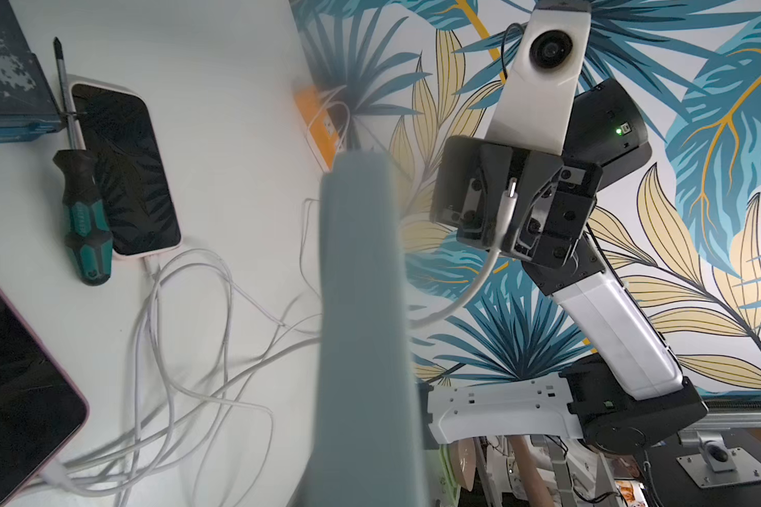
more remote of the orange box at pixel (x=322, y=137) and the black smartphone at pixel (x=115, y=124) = orange box
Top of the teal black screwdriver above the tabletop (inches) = 1.4
